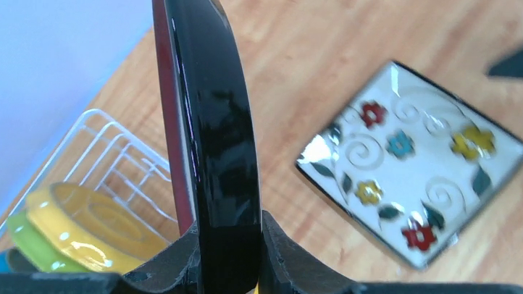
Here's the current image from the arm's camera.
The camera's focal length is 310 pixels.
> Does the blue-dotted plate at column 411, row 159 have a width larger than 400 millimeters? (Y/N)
N
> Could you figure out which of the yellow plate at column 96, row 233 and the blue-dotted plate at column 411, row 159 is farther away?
The blue-dotted plate
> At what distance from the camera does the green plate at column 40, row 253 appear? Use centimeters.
29.8 centimeters
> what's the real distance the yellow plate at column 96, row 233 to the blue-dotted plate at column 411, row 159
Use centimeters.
40.0 centimeters
